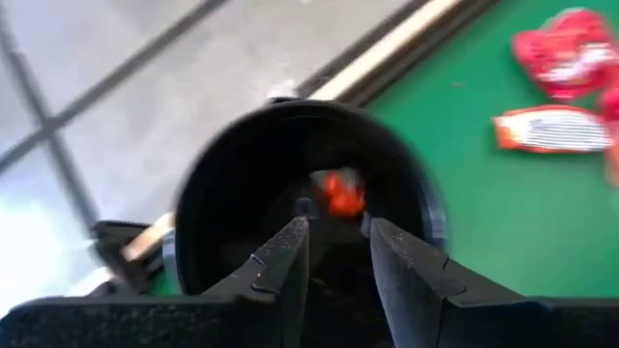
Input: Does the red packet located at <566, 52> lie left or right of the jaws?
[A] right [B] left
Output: A
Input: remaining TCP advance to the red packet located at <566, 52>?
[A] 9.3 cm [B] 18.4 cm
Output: B
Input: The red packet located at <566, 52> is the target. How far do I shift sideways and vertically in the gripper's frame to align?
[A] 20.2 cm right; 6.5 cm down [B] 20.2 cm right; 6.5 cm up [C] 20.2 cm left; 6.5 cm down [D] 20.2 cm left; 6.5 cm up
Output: B
